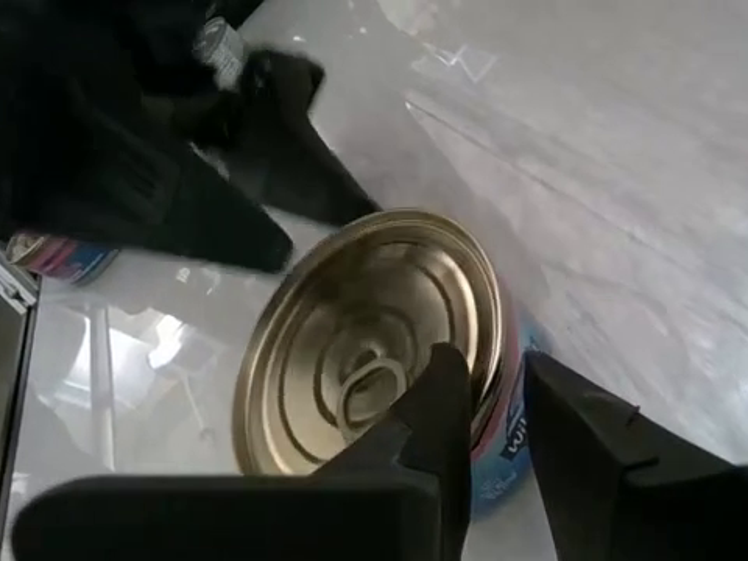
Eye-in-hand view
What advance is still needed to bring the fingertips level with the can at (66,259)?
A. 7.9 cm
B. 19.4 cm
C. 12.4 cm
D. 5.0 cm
B
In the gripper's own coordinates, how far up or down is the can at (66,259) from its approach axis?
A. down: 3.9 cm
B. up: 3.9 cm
A
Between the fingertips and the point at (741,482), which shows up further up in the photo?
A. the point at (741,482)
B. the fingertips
B
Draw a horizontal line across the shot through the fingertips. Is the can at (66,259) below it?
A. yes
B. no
B
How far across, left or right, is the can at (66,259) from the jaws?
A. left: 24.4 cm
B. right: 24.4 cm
A
